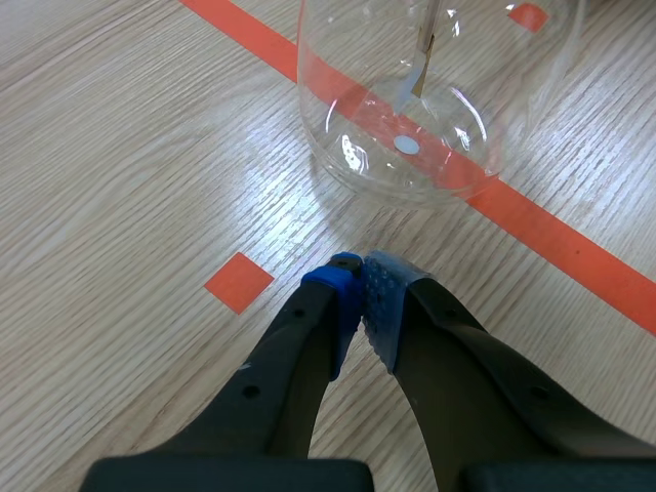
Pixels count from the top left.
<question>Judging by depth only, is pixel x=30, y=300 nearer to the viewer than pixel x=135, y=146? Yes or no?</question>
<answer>yes</answer>
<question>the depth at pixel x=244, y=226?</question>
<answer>The camera is 17.0 centimeters from pixel x=244, y=226.</answer>
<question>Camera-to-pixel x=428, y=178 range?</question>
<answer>Around 17.7 centimeters.</answer>
